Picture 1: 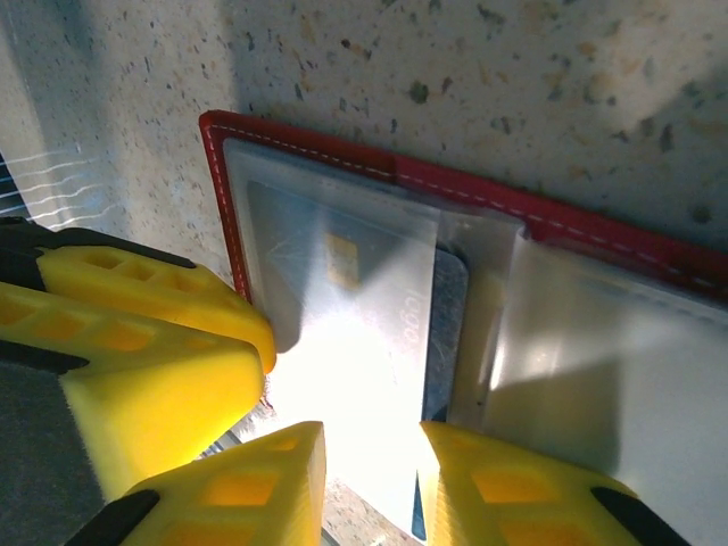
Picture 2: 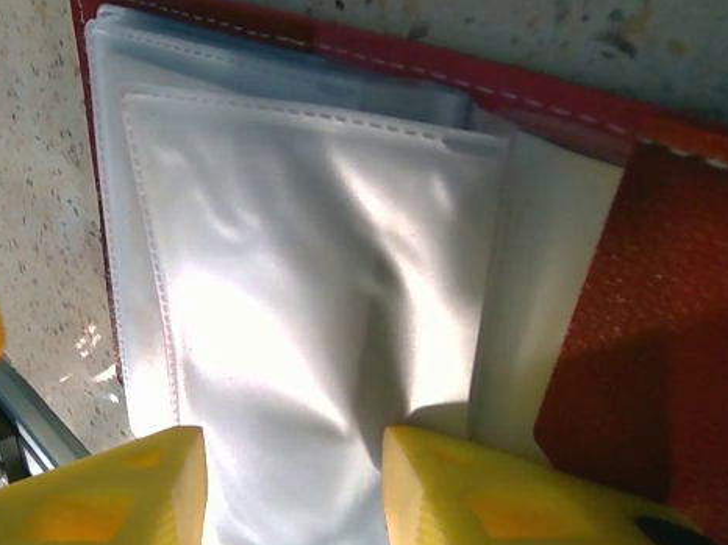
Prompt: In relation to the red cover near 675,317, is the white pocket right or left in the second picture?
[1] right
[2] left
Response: 2

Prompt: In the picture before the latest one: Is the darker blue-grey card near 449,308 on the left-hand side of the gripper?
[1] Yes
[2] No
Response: 2

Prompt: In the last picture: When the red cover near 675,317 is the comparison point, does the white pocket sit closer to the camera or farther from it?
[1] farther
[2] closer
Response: 1

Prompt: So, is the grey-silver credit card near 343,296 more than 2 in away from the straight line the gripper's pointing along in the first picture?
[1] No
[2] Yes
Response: 1

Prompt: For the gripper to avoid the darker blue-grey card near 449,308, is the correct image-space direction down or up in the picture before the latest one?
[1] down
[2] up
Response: 1

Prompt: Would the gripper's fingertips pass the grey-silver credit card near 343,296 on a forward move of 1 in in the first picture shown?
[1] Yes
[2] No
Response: 1

